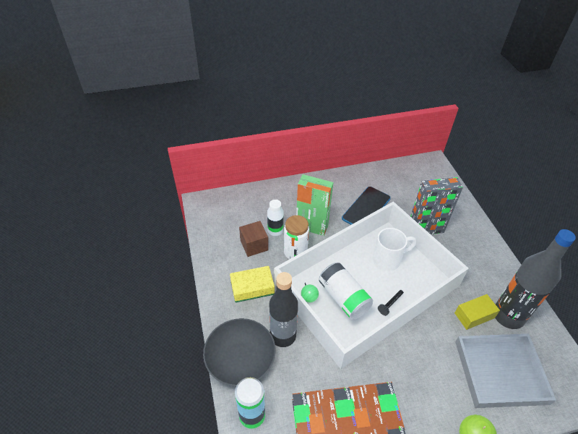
(1) I'd like the distance from the camera to the can at (250, 402). (in millimetres)
Solution: 859 millimeters
(2) what depth is the bolt at (386, 307) at
(in millimetres)
Solution: 1110 millimeters
(3) Depth order question: does the bottle at (283, 312) come after the ball at (310, 293) going away from the camera?
Solution: no
(4) how far apart the bottle at (283, 312) and the can at (250, 402)
(in millimetres)
Solution: 185 millimeters
(5) how far behind the spot at (520, 381), depth-wise, is the spot at (434, 280) (millimetres)?
Solution: 167 millimeters
(6) Which is the closer of the two, the spot at (288, 185) or the spot at (504, 320)?
Solution: the spot at (504, 320)
(7) Which lies at the greater depth: the spot at (76, 318) or the spot at (419, 323)?
Solution: the spot at (76, 318)
